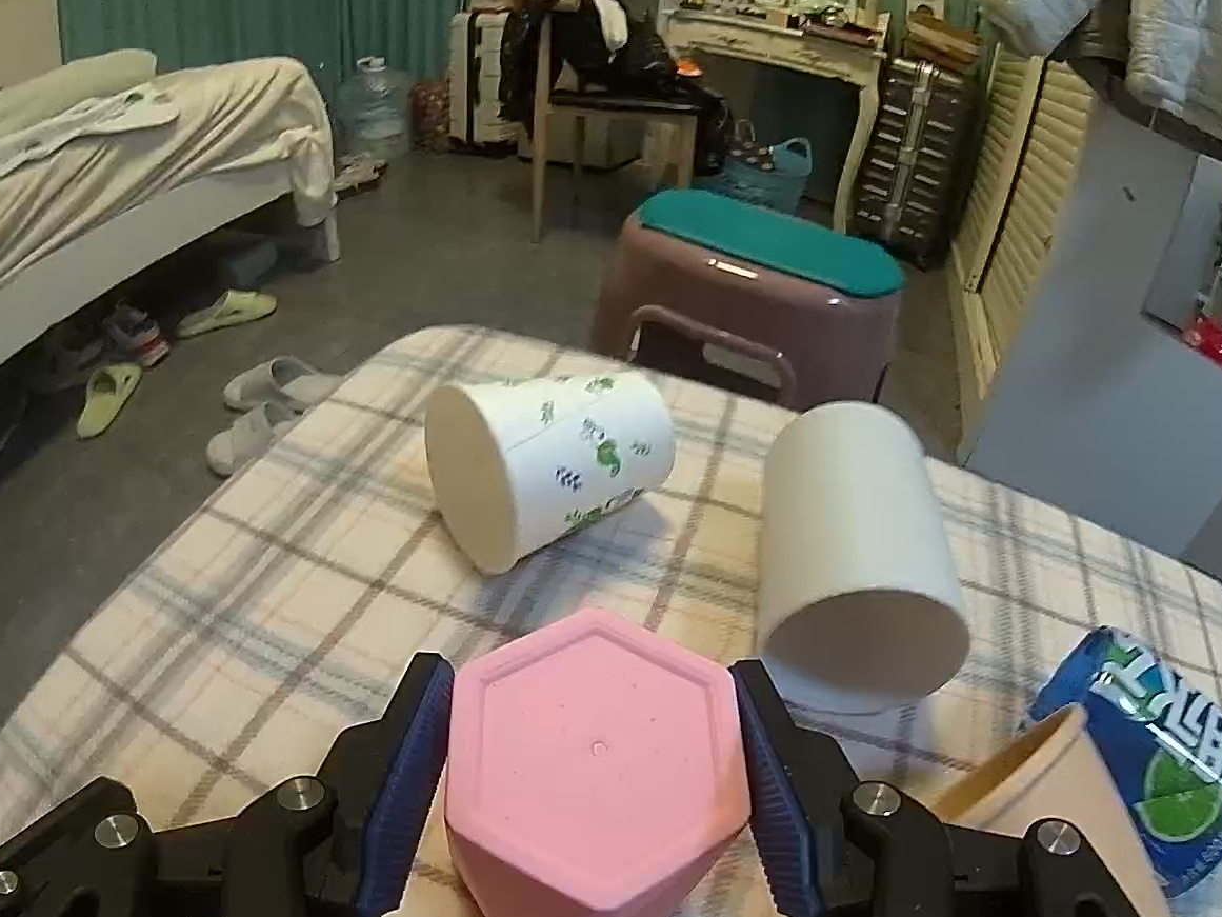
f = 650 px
Prompt: Looking at this picture, how long is the white cup at pixel 527,463? Report lengths in centimetres.
Response: Taking its longest dimension, the white cup at pixel 527,463 measures about 9.5 cm.

Prompt: Along the viewing direction, how far away is the white cup at pixel 527,463? Report lengths in centimetres.
Response: From where the picture was taken, the white cup at pixel 527,463 is about 21.0 cm away.

Prompt: Can you estimate how wide the white cup at pixel 527,463 actually is? Report lengths in centimetres.
Response: The estimated width of the white cup at pixel 527,463 is 5.7 cm.

Prompt: What's the depth of the pink hexagonal cup at pixel 598,777 in this frame? Report lengths in centimetres.
Response: The distance between the lens and the pink hexagonal cup at pixel 598,777 is 9.3 cm.

